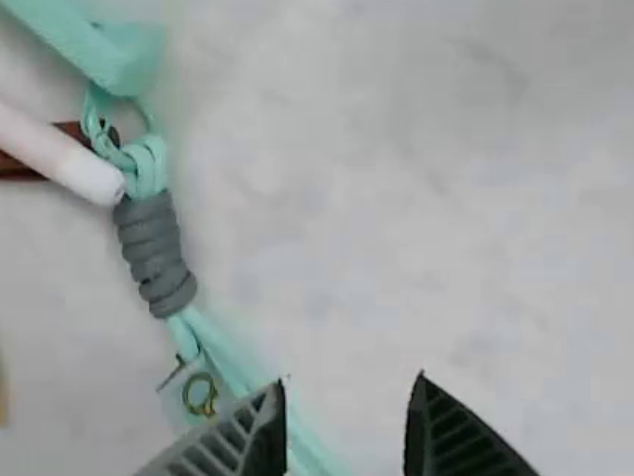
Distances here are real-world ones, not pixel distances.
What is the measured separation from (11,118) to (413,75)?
0.355ft

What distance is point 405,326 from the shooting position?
0.206 metres

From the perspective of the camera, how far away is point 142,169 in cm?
18.9

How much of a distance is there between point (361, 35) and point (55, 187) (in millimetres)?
96

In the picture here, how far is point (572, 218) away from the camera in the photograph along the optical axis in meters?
0.192

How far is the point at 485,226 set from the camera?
19.5 cm

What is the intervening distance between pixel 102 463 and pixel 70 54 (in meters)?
0.133

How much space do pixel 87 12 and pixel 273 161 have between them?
0.061 metres

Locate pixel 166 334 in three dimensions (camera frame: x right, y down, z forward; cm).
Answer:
(-4.7, 3.0, 21.0)

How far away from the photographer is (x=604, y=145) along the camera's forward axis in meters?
0.186

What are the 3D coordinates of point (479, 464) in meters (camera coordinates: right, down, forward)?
(0.025, 0.035, 0.102)

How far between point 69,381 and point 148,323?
0.114 feet

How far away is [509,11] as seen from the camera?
0.585 ft

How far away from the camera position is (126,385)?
0.216 meters

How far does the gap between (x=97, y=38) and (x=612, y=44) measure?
13.2cm

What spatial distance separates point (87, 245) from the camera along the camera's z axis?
0.202m

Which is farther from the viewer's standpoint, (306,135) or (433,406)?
(306,135)

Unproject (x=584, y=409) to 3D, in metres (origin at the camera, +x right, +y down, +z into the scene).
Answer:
(0.085, 0.055, 0.211)

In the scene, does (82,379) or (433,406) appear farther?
(82,379)

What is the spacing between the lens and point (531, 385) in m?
0.210
